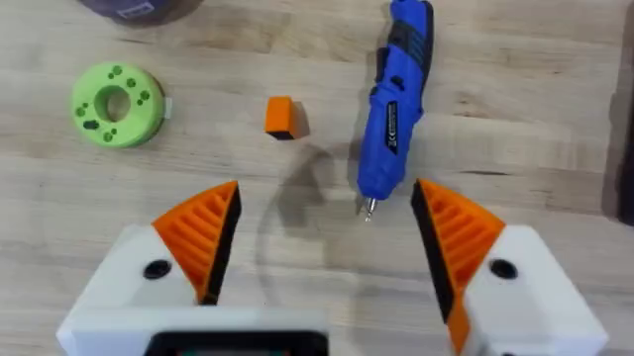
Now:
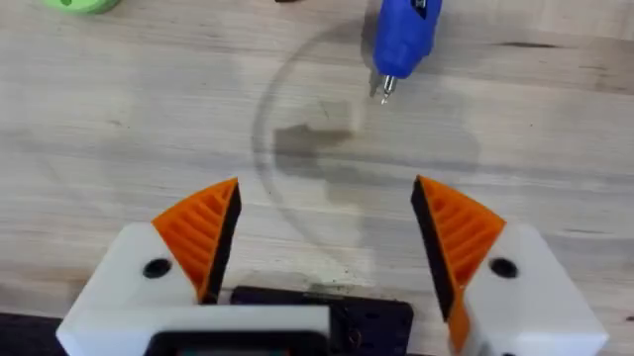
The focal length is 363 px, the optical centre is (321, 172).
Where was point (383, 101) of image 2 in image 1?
[367, 219]
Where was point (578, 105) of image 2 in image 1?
[534, 222]
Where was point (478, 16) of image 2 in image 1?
[441, 151]
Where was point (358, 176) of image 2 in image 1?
[347, 287]
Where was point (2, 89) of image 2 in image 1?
[34, 207]
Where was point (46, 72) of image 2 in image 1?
[76, 193]
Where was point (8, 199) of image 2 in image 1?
[11, 311]
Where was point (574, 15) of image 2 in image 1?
[516, 150]
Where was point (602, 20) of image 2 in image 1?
[540, 154]
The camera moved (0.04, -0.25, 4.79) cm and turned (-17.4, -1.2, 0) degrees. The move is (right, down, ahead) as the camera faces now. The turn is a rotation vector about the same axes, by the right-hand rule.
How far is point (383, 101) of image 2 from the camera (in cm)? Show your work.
Same point in image 1: (367, 219)
Lens distortion: small
Without the rotation = (367, 219) rotated by (17.4, 1.2, 0) degrees = (375, 108)
Parallax in x = 375 - 383 = -8 px, too small to triangulate
Estimated depth ~ 33.4 cm
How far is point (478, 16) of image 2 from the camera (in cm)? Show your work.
Same point in image 1: (441, 151)
Lens distortion: small
Without the rotation = (441, 151) rotated by (17.4, 1.2, 0) degrees = (458, 34)
Parallax in x = 458 - 478 = -20 px
Pixels from centre = 458 - 321 = 137 px
Depth = (focal length * move right - pixels from centre * move ahead) / parallax = (363 * 0.04 - 137 * 4.79) / (-20) = (14.52 - 656.23) / (-20) = -641.71 / (-20) = 32.1 cm
